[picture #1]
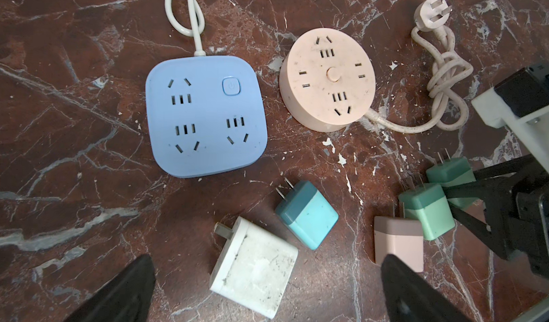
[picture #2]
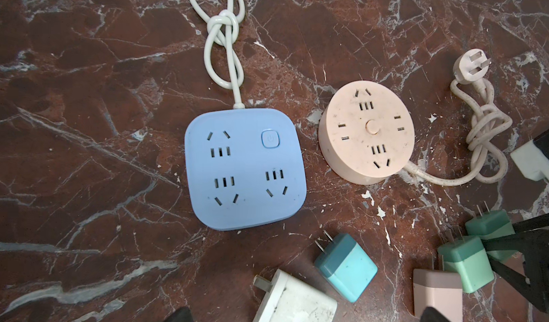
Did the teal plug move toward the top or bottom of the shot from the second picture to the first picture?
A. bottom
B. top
B
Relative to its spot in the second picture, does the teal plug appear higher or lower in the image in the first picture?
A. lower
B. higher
B
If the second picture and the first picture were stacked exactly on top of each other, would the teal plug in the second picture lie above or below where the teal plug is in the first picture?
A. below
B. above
A
